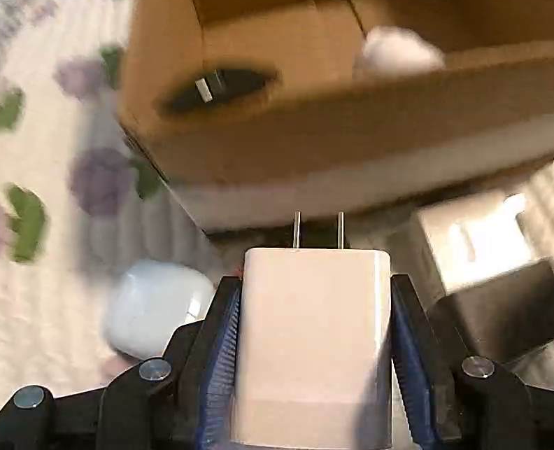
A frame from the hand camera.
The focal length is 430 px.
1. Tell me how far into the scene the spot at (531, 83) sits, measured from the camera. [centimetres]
Roughly 14.6 centimetres.
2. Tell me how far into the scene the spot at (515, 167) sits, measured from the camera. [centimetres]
Roughly 20.5 centimetres.
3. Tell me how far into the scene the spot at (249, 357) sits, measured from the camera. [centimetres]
Roughly 9.9 centimetres.
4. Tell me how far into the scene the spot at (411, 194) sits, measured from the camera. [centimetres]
Roughly 20.6 centimetres.
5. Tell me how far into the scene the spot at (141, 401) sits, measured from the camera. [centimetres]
Roughly 7.2 centimetres.
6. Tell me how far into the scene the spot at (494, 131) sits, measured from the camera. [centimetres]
Roughly 17.2 centimetres.
